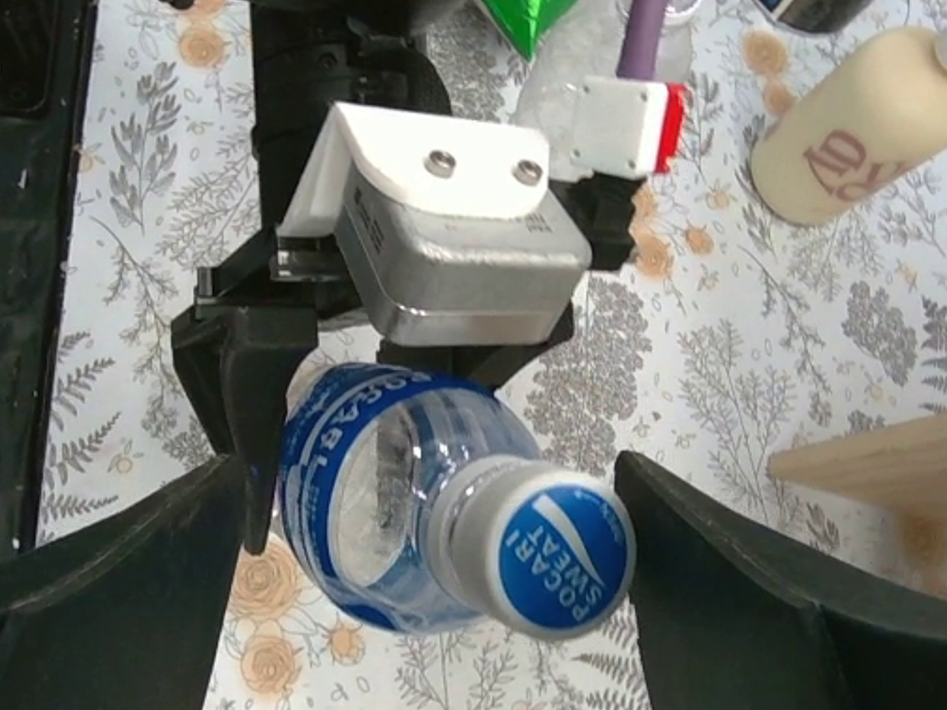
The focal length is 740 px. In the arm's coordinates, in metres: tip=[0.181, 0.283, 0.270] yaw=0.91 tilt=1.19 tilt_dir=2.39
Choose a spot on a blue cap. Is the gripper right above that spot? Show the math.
Blue cap: at (543, 556)
Going straight down, the gripper lands at: (424, 474)
Offset right in the image ≈ 0.014 m
Offset up in the image ≈ -0.018 m
Image right, in the arm's axes = (cos(yaw), sin(yaw)) = (cos(0.91), sin(0.91)) = (0.614, 0.790)
Image up, in the arm's axes = (-sin(yaw), cos(yaw)) = (-0.790, 0.614)
Move = offset right × image right + offset up × image up = 0.014 × (0.614, 0.790) + (-0.018) × (-0.790, 0.614) = (0.023, 0.000) m
New position = tip + move = (0.181, 0.283) + (0.023, 0.000) = (0.204, 0.283) m
Length of the move = √(0.023² + 0.000²) = 0.023 m
Lined up (within 0.02 m)? 0.023 ≥ 0.02, so no
